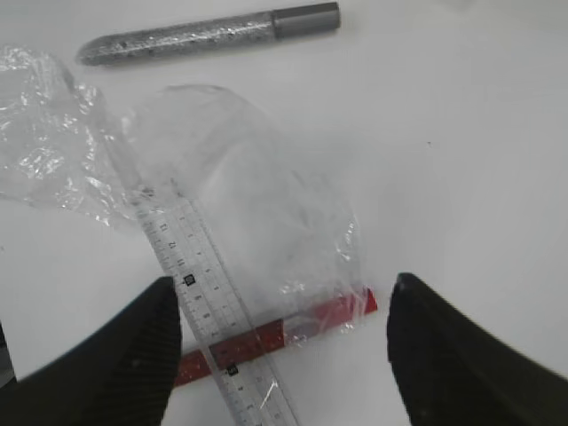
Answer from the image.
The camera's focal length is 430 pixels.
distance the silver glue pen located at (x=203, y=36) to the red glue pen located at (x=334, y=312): 157 mm
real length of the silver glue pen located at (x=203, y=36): 137 mm
